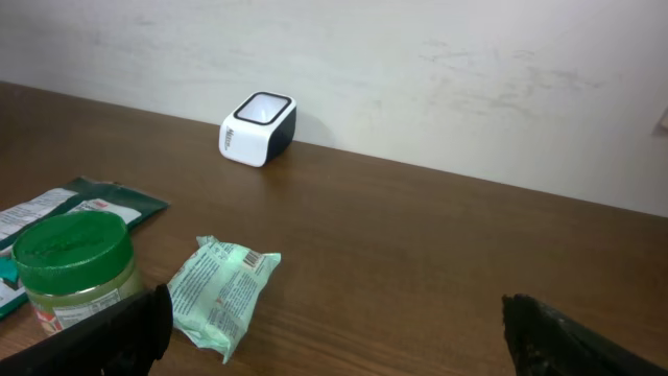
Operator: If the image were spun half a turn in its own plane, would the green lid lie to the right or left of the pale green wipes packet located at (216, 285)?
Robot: Right.
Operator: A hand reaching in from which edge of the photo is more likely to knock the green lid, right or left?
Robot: Left.
